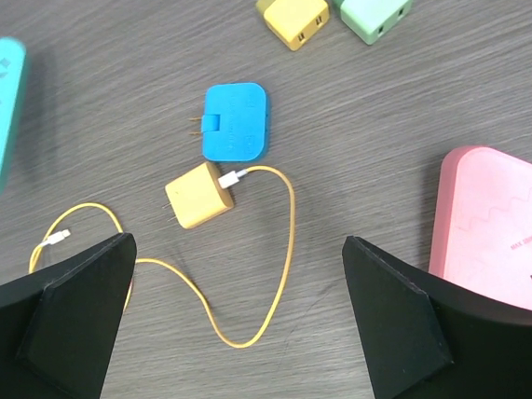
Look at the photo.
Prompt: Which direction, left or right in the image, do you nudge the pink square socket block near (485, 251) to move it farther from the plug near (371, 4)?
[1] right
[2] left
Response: 1

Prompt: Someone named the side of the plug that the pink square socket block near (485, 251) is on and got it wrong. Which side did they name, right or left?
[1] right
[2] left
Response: 2

